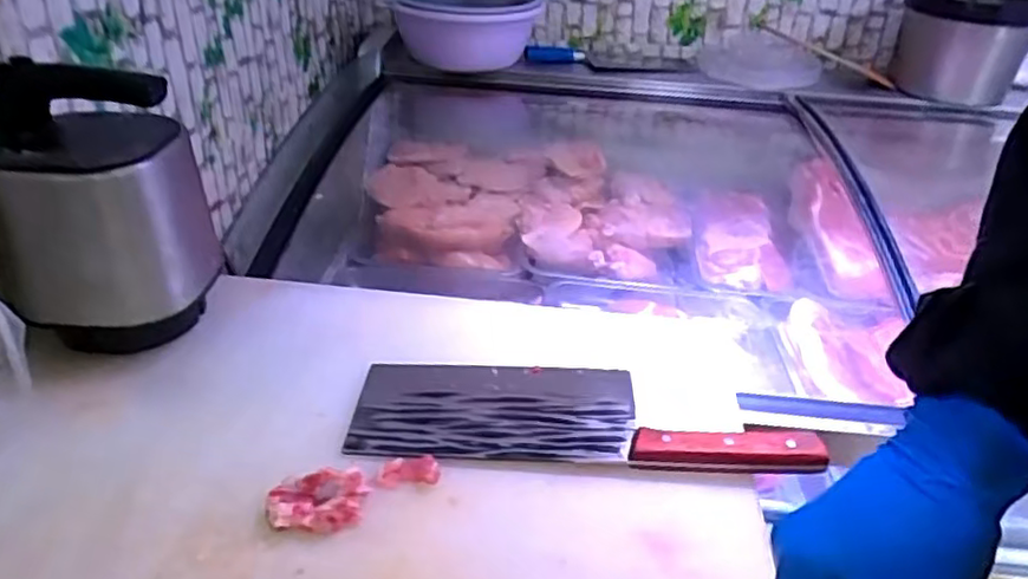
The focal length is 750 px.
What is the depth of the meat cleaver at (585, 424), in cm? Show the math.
Endpoints: (351, 415), (820, 437)
Actual size ≈ 34.8 cm
Size in pixels = √((820 - 351)² + (437 - 415)²) = 470 px
Depth = focal length · actual size / size in pixels = 750 · 34.8 / 470 = 55.5 cm
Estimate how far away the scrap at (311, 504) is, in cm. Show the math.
Endpoints: (265, 500), (364, 500)
Actual size ≈ 6.2 cm
Size in pixels = 364 - 265 = 99 px
Depth = focal length · actual size / size in pixels = 750 · 6.2 / 99 = 47.0 cm
